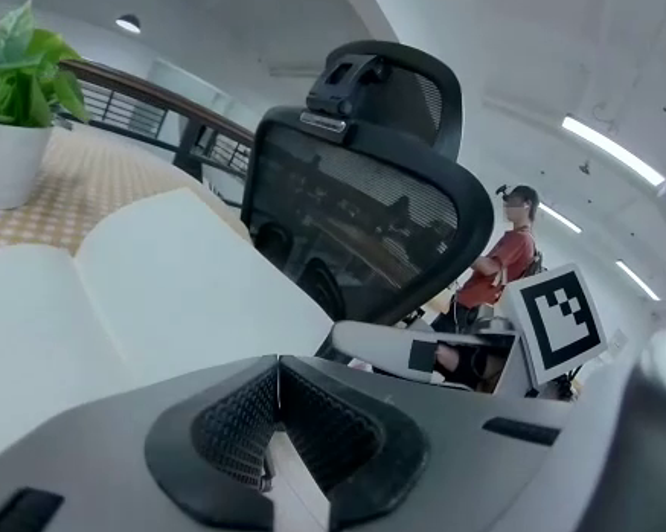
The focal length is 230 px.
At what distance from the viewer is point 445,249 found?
28.7 cm

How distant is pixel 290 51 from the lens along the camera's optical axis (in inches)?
118.65

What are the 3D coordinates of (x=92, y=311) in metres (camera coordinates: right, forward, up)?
(-0.169, 0.110, -0.040)

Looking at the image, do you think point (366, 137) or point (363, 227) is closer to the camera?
point (366, 137)

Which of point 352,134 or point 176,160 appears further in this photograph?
point 176,160

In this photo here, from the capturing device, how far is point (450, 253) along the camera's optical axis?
11.23 inches

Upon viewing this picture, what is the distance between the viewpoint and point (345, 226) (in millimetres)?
385

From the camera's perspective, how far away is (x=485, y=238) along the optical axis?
0.870ft

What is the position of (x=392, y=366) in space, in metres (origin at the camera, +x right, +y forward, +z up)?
(0.043, 0.159, -0.070)

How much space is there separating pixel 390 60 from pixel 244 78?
5.584 metres

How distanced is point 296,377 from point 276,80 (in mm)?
5910

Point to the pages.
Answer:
(66, 322)

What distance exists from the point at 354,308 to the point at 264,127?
1.420ft

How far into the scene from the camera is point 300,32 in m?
2.468

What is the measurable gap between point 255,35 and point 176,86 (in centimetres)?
217.2

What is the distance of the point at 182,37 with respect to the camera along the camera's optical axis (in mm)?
2435

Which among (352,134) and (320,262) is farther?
(320,262)

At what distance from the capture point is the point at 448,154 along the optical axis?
1.064 feet
